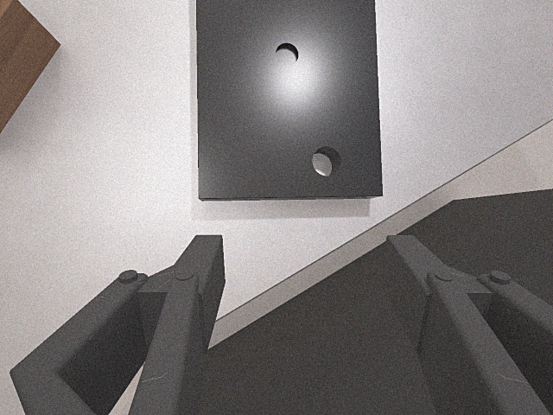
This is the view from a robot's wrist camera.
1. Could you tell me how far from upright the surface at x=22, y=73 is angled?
about 0 deg
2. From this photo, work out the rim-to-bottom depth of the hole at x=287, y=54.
about 0.6 cm
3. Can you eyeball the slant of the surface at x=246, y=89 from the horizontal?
about 0 deg
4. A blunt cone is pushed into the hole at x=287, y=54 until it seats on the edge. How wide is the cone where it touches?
about 2.1 cm
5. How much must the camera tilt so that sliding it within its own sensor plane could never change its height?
about 8 deg
